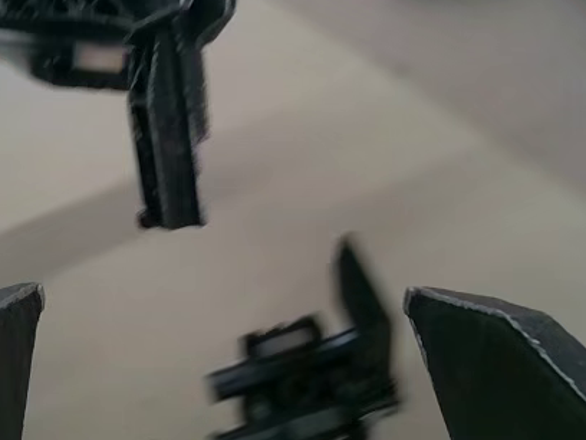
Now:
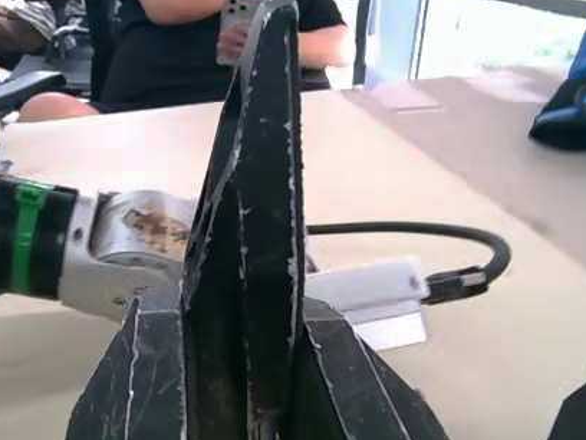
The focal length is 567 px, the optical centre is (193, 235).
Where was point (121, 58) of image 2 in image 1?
out of view
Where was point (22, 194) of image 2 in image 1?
moved
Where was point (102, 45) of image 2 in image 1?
out of view
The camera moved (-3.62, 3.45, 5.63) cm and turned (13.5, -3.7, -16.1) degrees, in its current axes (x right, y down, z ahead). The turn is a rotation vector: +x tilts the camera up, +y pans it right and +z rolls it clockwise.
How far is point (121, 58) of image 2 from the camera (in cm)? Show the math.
Match in image 1: out of view, so can't triangulate
Depth by eye ≈ 119.2 cm
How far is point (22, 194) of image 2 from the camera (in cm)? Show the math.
Match in image 1: it moved, so can't triangulate
Depth by eye ≈ 25.5 cm
